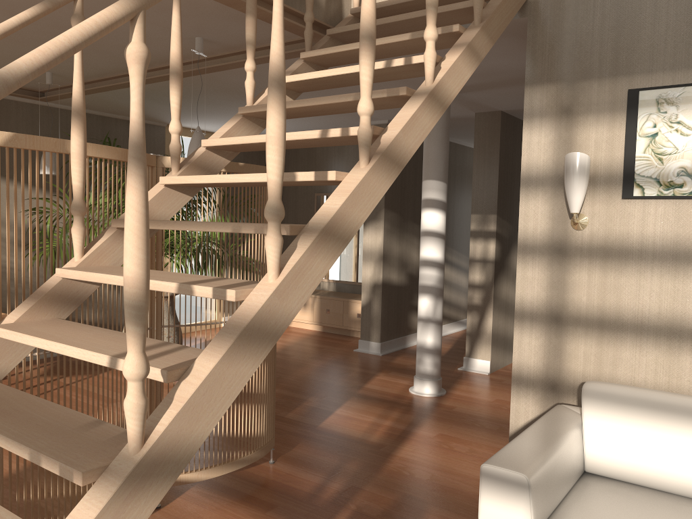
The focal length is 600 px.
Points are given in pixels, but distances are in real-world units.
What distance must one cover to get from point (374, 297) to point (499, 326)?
1315 mm

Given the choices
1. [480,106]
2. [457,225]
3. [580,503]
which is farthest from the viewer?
[457,225]

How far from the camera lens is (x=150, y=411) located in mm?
2754

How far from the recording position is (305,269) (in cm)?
166

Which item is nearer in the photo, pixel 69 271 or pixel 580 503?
pixel 69 271

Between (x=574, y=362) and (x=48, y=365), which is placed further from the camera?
(x=48, y=365)

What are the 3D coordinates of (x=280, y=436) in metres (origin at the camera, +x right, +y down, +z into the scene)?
(-0.42, 1.12, 3.80)

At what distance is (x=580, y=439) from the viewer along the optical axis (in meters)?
2.39

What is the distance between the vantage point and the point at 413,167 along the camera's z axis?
6.57 meters

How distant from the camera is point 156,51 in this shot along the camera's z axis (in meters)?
4.04

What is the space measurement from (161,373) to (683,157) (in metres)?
2.34

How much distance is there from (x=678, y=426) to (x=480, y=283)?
3346mm

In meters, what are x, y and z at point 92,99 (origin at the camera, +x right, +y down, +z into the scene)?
(-2.26, -1.43, 5.35)

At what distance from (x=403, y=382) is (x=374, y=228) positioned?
1.76 meters

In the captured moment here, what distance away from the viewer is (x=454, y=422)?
416 cm

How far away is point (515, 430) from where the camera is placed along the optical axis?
3.07 metres

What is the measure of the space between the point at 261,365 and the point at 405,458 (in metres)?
1.05

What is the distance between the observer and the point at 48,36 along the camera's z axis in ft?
12.4

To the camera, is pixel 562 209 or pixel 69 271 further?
pixel 562 209

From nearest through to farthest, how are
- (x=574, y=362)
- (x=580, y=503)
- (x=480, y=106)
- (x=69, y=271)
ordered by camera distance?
(x=69, y=271) < (x=580, y=503) < (x=574, y=362) < (x=480, y=106)

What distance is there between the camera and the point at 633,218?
8.92 ft

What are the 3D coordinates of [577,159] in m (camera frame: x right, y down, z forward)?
(1.05, -0.45, 2.71)

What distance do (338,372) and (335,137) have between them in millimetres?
3634
